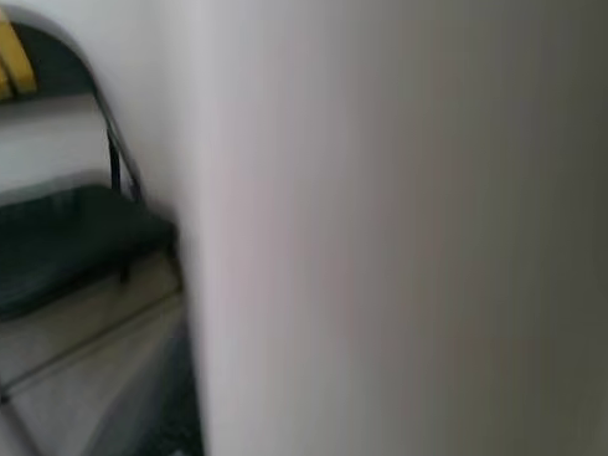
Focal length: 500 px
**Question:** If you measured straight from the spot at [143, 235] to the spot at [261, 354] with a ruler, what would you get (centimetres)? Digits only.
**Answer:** 86

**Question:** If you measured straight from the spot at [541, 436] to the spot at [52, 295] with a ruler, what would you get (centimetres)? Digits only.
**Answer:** 87

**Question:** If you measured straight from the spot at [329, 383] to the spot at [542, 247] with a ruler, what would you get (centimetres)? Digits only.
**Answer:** 6

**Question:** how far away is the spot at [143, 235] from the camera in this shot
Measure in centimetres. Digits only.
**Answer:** 89

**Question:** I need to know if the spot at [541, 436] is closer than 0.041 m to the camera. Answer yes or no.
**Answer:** no

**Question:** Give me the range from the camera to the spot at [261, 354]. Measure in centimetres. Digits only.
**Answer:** 8

